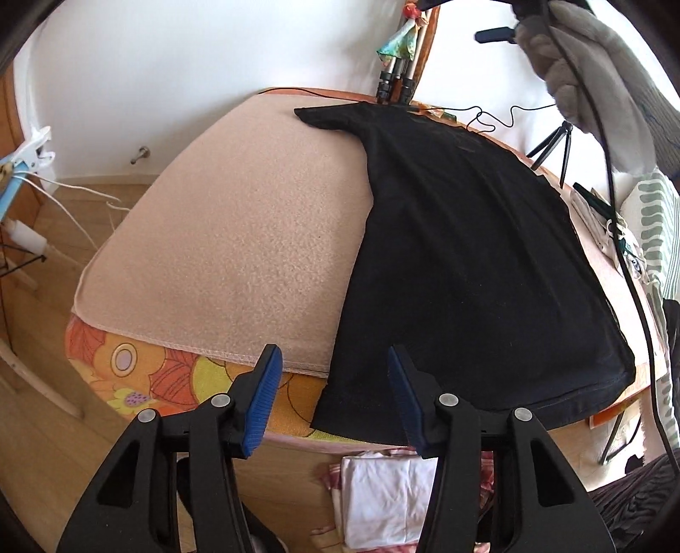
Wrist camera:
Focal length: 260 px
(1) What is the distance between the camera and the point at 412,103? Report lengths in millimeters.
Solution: 479 mm
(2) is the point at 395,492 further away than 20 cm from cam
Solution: yes
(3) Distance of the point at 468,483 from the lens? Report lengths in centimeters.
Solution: 4.0 cm
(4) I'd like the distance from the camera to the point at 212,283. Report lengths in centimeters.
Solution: 16.7 cm
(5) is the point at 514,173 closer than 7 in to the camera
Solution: no
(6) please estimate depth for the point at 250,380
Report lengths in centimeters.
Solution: 8.6 cm
